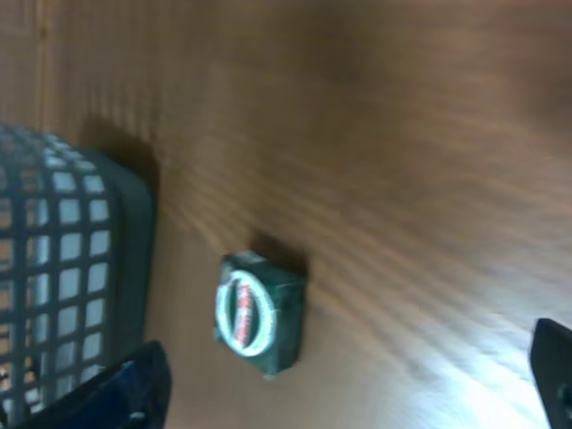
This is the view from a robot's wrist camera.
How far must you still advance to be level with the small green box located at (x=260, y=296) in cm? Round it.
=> 13 centimetres ahead.
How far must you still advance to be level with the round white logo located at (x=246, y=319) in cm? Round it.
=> 14 centimetres ahead.
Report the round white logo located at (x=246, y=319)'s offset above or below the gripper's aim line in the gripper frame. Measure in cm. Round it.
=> Go 10 centimetres down.
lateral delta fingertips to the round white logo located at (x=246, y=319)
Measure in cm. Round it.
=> About 6 centimetres to the left.
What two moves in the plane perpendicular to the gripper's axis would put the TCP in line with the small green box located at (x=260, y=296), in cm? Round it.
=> Go 5 centimetres to the left and 8 centimetres down.
